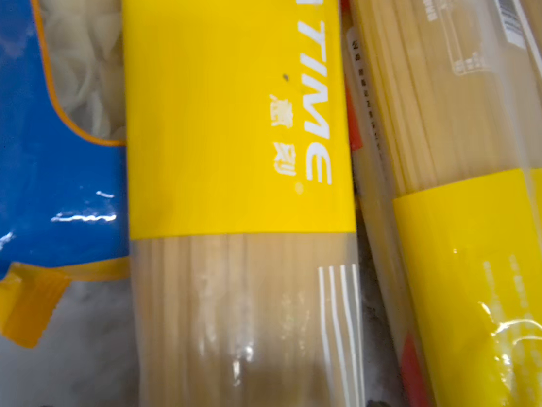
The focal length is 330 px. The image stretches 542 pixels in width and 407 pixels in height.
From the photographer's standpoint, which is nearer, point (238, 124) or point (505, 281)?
point (238, 124)

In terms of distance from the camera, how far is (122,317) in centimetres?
11.3

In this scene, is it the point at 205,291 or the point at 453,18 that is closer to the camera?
the point at 205,291

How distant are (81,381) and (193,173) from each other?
8.2cm

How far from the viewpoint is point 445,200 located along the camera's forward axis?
4.88 inches

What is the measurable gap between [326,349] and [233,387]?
0.030 meters

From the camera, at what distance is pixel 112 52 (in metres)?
0.105

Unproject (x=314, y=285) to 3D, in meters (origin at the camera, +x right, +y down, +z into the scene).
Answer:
(0.012, 0.023, 0.097)

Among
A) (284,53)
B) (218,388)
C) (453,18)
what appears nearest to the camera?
(218,388)

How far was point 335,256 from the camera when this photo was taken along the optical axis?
0.103m

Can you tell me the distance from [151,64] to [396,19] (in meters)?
0.091

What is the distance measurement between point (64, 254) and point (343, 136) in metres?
0.093

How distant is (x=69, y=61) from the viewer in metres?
0.094

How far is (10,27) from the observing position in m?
0.083

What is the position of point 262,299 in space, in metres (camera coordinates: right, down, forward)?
(-0.003, 0.025, 0.088)

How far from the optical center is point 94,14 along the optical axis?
0.106m

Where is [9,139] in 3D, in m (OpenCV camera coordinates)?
(-0.071, -0.016, 0.080)

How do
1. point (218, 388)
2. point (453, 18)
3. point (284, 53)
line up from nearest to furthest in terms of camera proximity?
point (218, 388)
point (284, 53)
point (453, 18)

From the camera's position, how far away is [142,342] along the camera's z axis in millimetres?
82

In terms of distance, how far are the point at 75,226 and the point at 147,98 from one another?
0.039 metres

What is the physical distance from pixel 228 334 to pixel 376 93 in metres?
0.099

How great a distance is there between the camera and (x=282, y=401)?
0.085 meters

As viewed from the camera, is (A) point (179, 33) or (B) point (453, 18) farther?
(B) point (453, 18)
